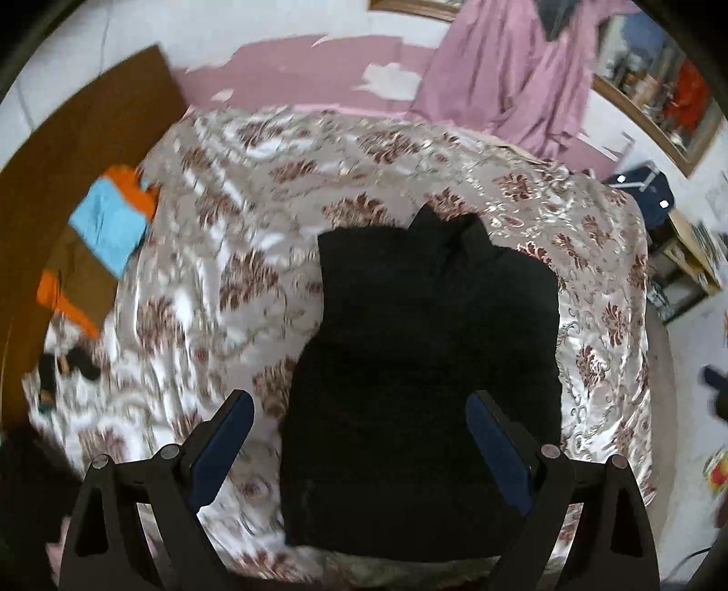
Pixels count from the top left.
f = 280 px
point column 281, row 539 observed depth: 38 centimetres
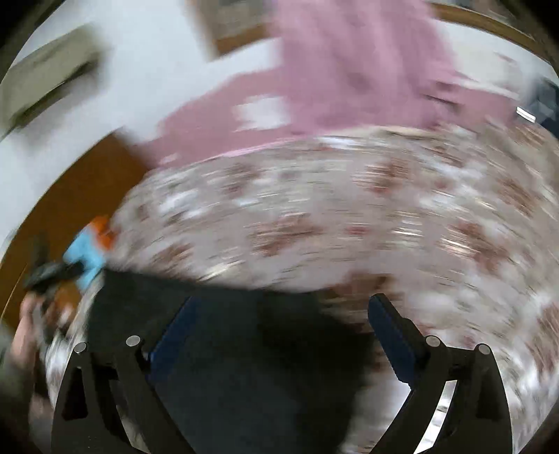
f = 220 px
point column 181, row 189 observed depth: 87 centimetres
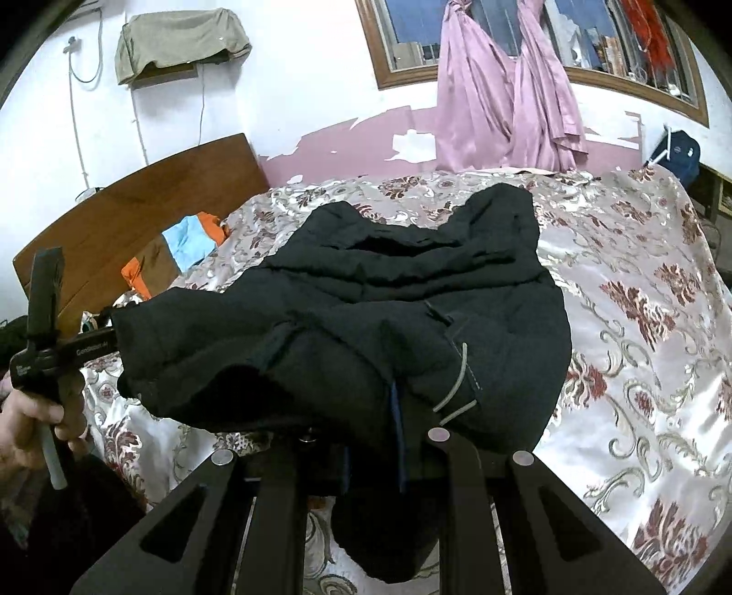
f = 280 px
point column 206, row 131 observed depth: 122 centimetres
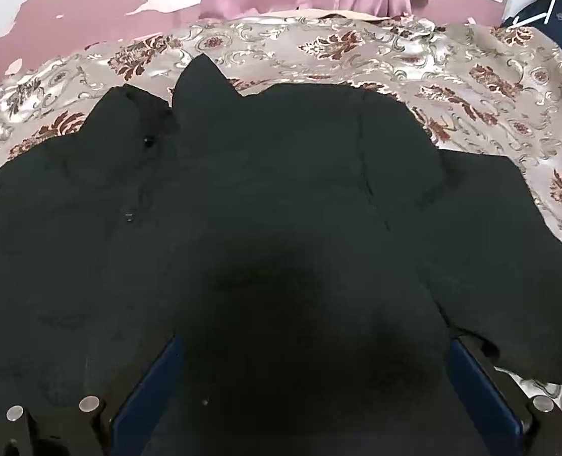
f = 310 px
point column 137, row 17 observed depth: 84 centimetres
